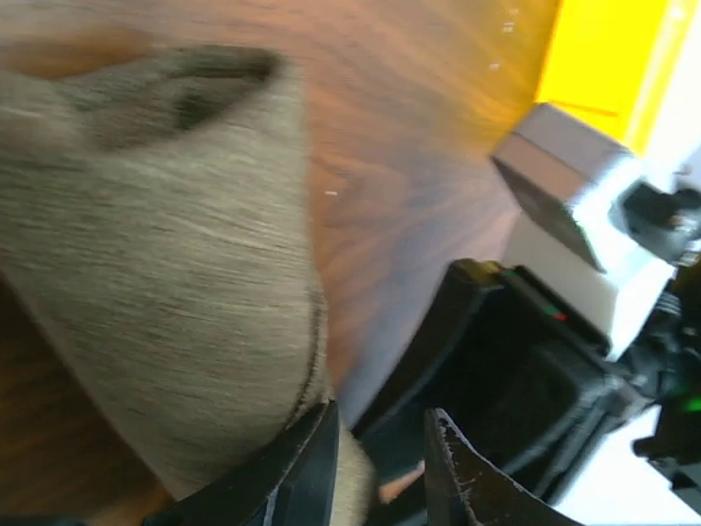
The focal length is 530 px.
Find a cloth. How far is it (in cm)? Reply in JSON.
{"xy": [177, 286], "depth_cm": 8.6}
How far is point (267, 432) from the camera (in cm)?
11.7
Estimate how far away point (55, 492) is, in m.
0.107
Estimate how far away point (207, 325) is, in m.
0.094
